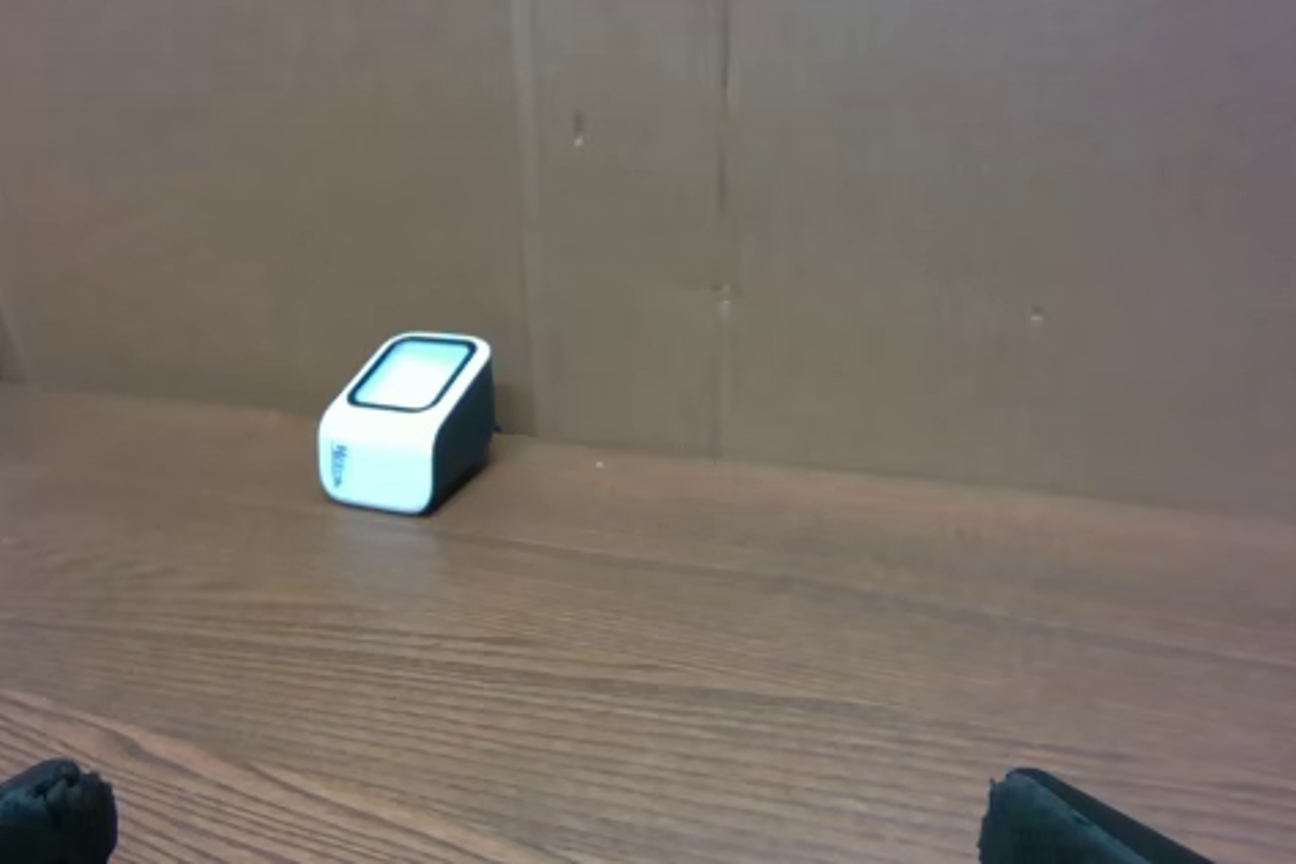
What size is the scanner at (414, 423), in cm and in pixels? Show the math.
Real size ≈ 12.1 cm
Endpoints: (321, 423), (496, 423)
Apparent size = 496 - 321 = 175 px
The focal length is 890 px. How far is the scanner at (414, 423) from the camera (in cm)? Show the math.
Depth = focal length * real size / apparent size = 890 * 12.1 / 175 = 61.5 cm
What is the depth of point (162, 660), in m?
0.45
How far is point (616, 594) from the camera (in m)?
0.48
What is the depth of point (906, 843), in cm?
32.1
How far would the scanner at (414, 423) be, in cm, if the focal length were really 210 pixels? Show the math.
Depth = focal length * real size / apparent size = 210 * 12.1 / 175 = 14.5 cm
